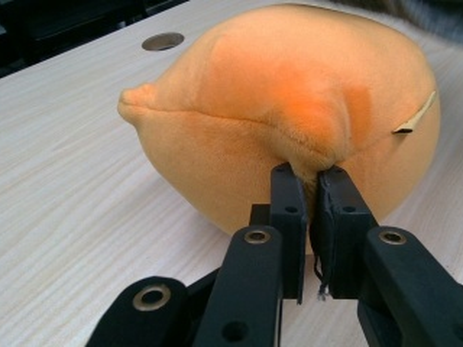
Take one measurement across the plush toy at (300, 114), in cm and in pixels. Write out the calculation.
Actual span ≈ 12.0 cm
Edges: (136, 129), (438, 102)
Span in pixels = √((438 − 136)² + (129 − 102)²) = 303 px
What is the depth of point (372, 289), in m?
0.07
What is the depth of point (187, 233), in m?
0.18
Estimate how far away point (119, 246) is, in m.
0.18
